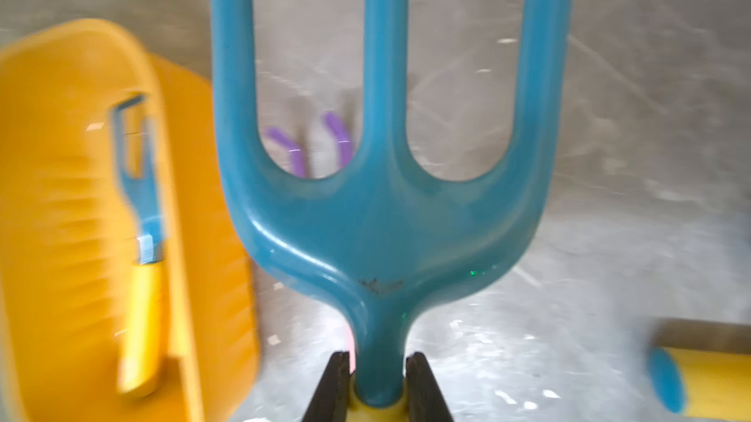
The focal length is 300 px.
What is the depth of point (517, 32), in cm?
15.9
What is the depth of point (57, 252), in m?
0.229
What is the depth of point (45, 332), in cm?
21.8
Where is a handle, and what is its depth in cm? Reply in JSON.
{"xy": [145, 334], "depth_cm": 22.5}
